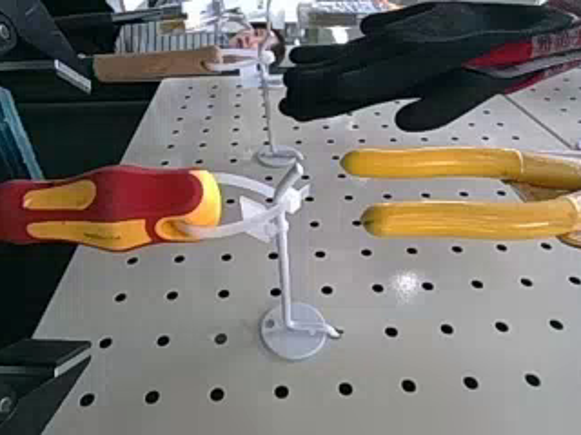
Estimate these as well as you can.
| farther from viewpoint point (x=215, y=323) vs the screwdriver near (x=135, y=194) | point (x=215, y=323) |
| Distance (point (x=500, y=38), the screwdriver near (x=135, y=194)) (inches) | 9.5 |
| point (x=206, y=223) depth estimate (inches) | 5.4 |
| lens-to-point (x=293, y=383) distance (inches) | 7.1 |
